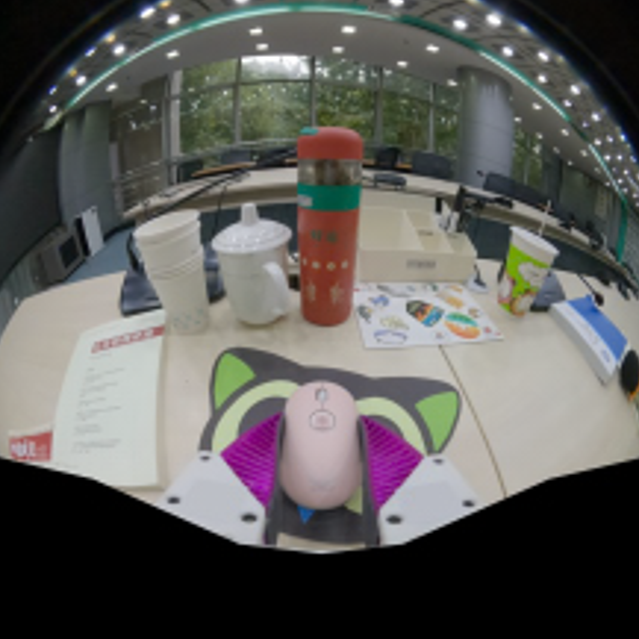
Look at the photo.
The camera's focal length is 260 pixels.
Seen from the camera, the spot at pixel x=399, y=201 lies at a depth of 42.6 cm.
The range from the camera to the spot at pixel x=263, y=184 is 122.9 cm.
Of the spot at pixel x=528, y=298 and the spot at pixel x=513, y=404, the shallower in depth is the spot at pixel x=513, y=404.
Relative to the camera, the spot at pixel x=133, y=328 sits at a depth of 28.9 cm.
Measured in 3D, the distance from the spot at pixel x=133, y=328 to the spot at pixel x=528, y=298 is 58.0 cm.
